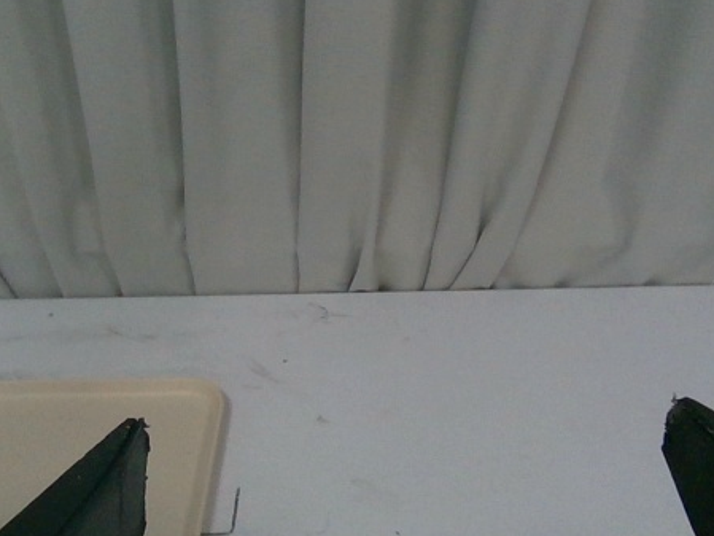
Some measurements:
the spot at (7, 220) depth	0.55 metres.
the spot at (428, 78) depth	0.50 metres.
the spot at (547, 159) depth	0.53 metres.
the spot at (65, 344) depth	0.55 metres.
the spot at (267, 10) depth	0.45 metres.
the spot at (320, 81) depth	0.47 metres.
